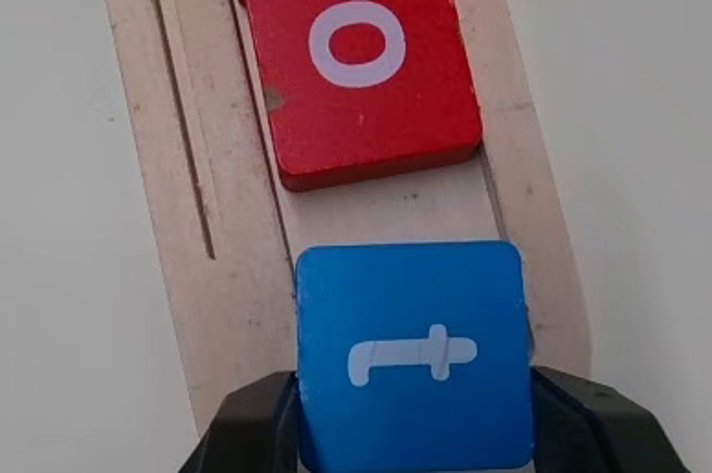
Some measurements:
breadth of the block near x=415, y=376 (inches): 1.1
the block near x=415, y=376 distance from lens (inches): 3.6
